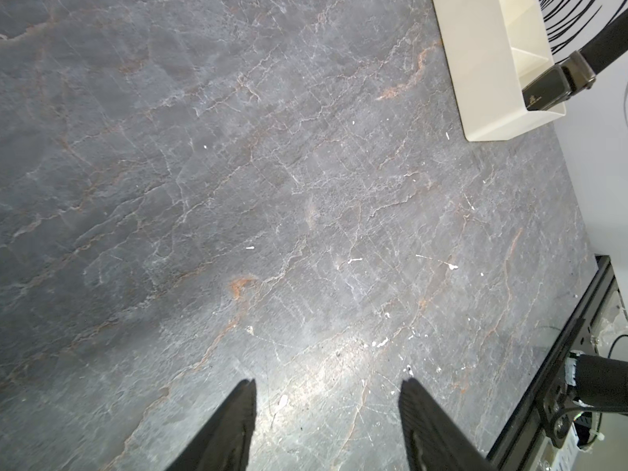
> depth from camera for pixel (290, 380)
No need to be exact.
roughly 191 mm
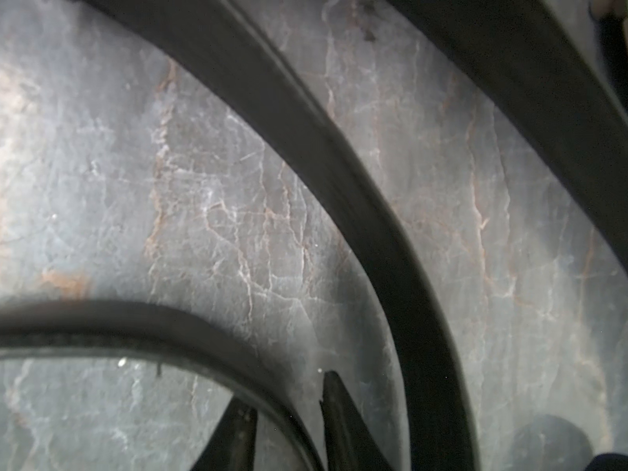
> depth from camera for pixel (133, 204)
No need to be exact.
roughly 81 mm
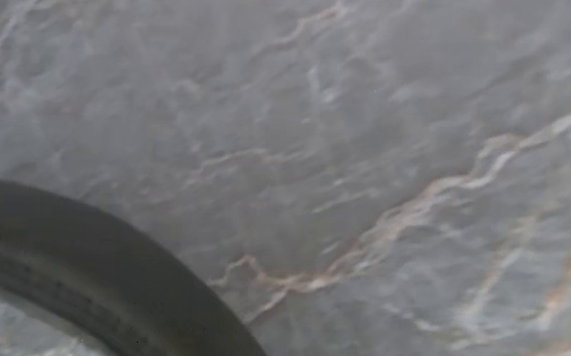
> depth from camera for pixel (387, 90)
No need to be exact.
roughly 106 mm
